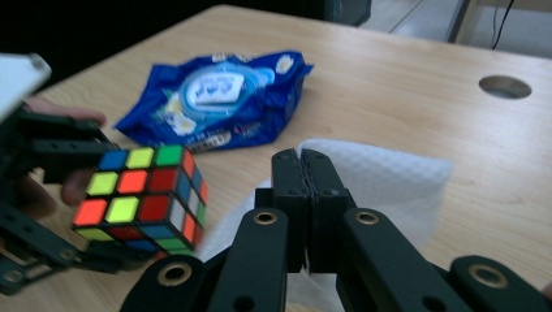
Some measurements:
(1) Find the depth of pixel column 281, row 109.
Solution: 26.9 centimeters
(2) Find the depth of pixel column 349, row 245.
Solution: 6.6 centimeters
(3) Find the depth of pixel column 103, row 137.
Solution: 21.0 centimeters
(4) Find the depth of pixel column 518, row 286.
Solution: 5.0 centimeters
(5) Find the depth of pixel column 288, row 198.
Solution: 7.7 centimeters
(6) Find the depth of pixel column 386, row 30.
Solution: 181.1 centimeters
